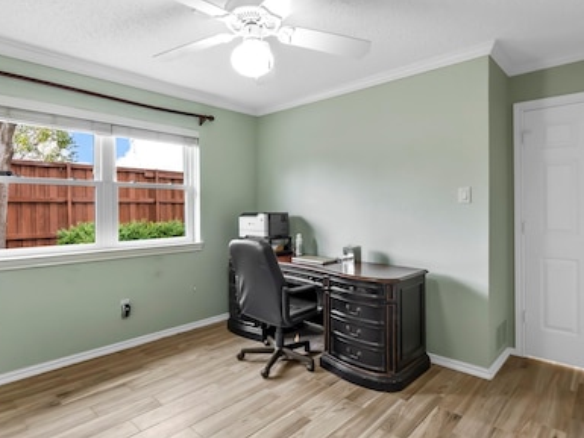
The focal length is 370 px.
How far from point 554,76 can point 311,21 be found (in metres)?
2.05

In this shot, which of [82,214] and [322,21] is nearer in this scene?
[322,21]

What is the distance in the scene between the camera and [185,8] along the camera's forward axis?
6.70ft

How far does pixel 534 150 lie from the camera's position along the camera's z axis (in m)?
3.10

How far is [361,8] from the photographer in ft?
6.96

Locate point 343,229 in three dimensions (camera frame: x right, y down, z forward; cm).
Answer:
(47, 9, 363)

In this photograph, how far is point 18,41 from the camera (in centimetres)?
242

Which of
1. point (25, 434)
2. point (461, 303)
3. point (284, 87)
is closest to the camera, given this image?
point (25, 434)

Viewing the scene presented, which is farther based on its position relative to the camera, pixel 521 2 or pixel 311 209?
pixel 311 209

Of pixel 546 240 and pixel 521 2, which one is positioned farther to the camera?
pixel 546 240

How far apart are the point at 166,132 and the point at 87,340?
1918 mm

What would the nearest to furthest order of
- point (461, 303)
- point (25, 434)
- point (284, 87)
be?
point (25, 434) → point (461, 303) → point (284, 87)

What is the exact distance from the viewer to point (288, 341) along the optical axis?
11.9 feet

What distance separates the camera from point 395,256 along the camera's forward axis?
3.29 meters

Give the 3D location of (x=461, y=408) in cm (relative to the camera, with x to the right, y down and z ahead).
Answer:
(103, 115, 247)

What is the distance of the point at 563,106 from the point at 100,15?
3.35 meters

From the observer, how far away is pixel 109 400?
242 centimetres

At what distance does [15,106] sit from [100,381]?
205 cm

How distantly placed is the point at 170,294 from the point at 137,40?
2246 millimetres

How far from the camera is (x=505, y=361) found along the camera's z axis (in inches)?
124

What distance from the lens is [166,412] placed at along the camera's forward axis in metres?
2.31

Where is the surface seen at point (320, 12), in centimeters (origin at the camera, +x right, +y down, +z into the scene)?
(16, -123, 216)

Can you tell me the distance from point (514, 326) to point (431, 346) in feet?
2.45
